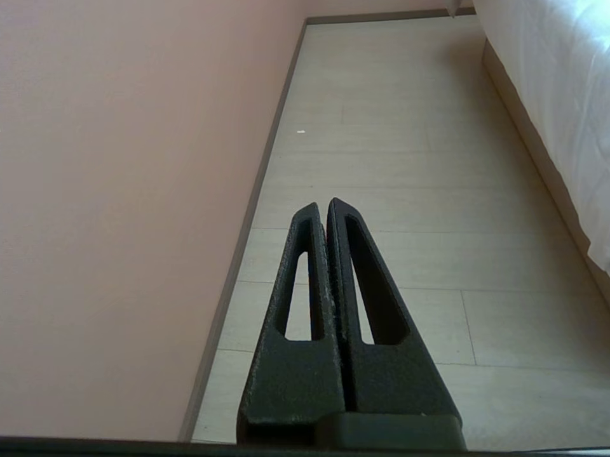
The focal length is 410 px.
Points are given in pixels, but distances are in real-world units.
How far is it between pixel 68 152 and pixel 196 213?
0.382 metres

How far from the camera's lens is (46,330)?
41.4 centimetres

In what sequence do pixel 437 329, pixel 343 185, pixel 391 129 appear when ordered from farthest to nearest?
pixel 391 129
pixel 343 185
pixel 437 329

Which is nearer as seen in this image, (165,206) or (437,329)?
(165,206)

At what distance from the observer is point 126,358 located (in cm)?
57.1

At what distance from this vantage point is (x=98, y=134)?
503mm

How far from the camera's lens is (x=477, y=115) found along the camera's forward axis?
1550 mm

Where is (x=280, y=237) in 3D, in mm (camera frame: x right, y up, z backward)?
(-72, -27, -1168)

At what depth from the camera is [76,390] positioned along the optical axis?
1.521 ft

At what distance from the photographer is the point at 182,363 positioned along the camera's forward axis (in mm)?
766

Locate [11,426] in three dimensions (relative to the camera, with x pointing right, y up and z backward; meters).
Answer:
(-0.274, -0.186, -0.371)

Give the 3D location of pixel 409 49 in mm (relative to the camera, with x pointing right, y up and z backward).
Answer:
(492, 851, -2008)

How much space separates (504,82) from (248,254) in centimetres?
116.2

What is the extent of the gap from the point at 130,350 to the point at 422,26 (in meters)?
2.200

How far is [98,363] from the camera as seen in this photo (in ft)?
1.660

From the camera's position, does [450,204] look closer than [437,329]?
No

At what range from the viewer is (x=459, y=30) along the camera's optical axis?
211.2 cm

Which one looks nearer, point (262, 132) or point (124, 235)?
point (124, 235)

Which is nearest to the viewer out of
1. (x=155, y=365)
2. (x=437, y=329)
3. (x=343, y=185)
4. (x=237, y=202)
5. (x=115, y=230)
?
(x=115, y=230)

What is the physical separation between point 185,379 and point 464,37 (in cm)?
201.3

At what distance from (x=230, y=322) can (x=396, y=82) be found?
1288mm

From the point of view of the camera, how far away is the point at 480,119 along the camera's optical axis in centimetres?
153.4

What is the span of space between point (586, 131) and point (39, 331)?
0.824m
